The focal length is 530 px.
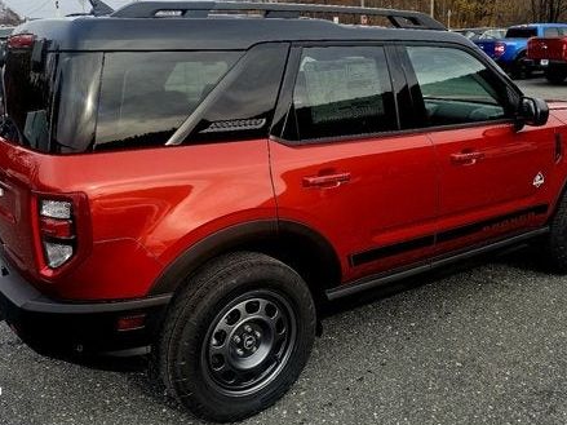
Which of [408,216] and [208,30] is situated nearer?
[208,30]

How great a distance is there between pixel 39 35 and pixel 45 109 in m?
0.37

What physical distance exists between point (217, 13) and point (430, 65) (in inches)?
49.0

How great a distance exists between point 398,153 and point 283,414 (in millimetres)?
1390

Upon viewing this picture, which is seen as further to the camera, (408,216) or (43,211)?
(408,216)

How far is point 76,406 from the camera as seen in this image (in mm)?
2547

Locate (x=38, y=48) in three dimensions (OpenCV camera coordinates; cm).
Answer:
(-101, -67, 217)

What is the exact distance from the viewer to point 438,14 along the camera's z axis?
132 ft

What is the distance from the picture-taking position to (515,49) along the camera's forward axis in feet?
55.2

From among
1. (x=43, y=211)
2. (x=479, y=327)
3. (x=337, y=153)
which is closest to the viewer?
(x=43, y=211)

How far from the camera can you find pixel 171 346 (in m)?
2.20

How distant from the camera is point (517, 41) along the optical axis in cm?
1694

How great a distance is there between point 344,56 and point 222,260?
119 cm

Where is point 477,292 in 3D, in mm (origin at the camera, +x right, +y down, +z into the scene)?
(1307, 539, 3635)

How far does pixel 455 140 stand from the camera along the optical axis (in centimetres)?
297

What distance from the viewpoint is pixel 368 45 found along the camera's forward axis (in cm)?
273

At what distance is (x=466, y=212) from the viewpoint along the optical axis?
3.10 meters

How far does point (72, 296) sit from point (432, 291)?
2.42 meters

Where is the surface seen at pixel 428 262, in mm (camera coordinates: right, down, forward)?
(819, 284, 3042)

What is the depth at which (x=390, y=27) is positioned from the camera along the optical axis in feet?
9.66

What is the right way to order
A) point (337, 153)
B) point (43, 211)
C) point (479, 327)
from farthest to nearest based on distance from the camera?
1. point (479, 327)
2. point (337, 153)
3. point (43, 211)

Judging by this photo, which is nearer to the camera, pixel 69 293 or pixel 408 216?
pixel 69 293

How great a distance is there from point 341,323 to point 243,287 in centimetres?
119
